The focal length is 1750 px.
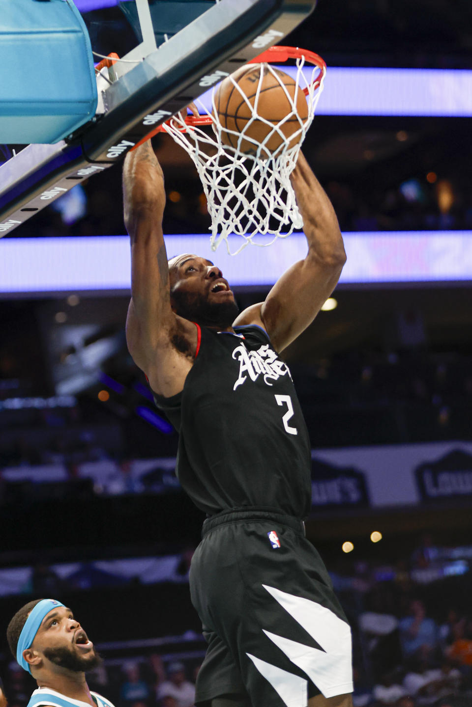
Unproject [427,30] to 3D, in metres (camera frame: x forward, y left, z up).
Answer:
(22.25, -2.43, 4.10)

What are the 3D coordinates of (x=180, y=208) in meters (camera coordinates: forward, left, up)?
(20.39, 0.64, 1.68)

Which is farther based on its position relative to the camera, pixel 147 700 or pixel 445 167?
pixel 445 167

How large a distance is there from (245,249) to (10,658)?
4977 mm

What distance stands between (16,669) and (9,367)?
286 inches

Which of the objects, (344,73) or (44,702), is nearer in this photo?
(44,702)

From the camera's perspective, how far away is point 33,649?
7168 mm

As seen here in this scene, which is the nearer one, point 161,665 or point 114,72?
point 114,72

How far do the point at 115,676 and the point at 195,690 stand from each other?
12099mm

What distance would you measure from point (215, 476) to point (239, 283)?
446 inches

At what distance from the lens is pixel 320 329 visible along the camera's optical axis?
29.4 meters

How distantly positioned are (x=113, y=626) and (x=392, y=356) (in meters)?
7.69

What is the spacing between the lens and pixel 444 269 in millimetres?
18328

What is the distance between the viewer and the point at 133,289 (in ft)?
18.3

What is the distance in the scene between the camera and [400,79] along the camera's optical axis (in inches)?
715

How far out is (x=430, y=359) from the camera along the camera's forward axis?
25516 mm

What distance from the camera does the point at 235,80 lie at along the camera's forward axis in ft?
20.1

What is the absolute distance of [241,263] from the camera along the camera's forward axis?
55.5ft

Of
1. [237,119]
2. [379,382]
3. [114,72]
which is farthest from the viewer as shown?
[379,382]

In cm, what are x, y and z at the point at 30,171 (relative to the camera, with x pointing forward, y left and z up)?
(520, 61, 54)

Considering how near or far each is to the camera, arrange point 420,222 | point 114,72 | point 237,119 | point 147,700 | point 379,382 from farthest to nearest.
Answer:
point 379,382 → point 420,222 → point 147,700 → point 237,119 → point 114,72

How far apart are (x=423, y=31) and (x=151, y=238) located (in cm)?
1723

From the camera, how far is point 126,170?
18.7ft
